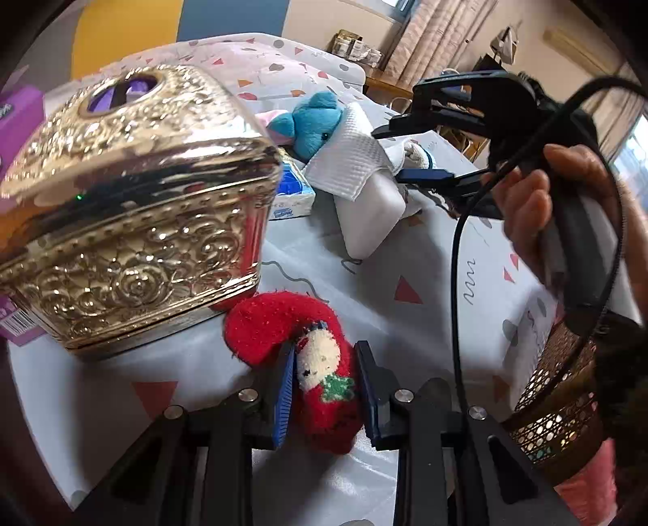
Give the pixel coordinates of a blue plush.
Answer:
[316, 126]

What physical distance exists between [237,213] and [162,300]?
0.052m

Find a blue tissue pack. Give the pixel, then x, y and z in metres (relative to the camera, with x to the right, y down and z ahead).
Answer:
(292, 190), at (-0.022, -0.069, 0.176)

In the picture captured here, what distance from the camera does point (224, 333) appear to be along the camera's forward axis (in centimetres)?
12.9

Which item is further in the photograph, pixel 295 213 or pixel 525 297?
pixel 525 297

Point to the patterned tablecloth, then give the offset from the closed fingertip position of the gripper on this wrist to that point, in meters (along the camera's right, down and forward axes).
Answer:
(425, 324), offset (0.079, -0.003, 0.044)

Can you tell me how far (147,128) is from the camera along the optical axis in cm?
5.3

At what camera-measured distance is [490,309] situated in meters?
0.211

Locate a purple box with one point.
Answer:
(20, 113)

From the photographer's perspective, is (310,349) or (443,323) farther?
(443,323)

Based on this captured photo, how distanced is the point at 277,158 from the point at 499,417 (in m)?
0.235

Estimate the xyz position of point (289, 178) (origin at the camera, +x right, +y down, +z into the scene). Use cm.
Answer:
(-2.5, -8.2, 18.3)

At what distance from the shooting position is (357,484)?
10.1 cm

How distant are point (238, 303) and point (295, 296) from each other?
3.3 centimetres

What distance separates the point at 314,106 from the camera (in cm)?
20.1

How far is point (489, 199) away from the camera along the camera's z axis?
6.81 inches

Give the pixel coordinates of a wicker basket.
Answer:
(559, 409)

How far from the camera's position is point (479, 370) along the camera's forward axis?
165 mm

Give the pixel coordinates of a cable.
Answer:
[454, 283]

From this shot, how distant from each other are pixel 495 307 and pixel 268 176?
0.824 ft

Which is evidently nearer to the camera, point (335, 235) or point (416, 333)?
point (416, 333)

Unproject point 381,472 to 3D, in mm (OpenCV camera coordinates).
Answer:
(34, 107, 107)

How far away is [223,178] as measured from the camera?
0.068 m
